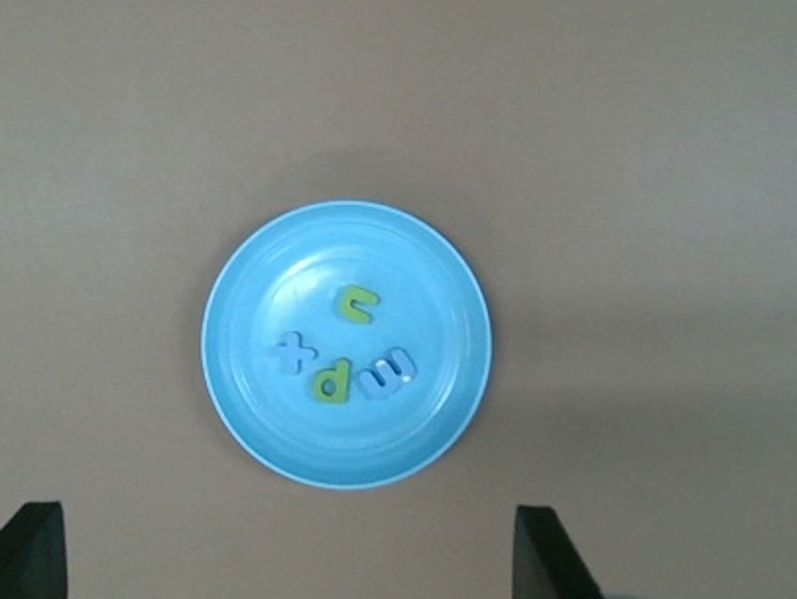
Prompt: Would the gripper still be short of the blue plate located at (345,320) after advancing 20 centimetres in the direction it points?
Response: Yes.

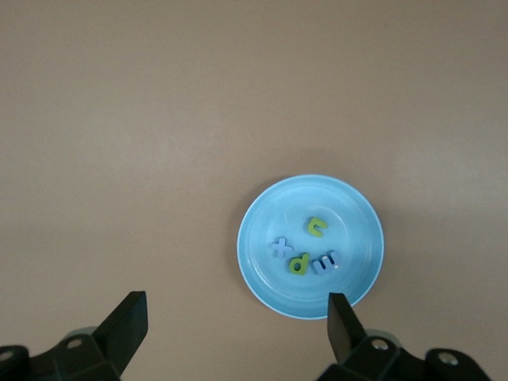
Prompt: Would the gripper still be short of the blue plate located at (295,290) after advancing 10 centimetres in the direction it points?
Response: Yes.

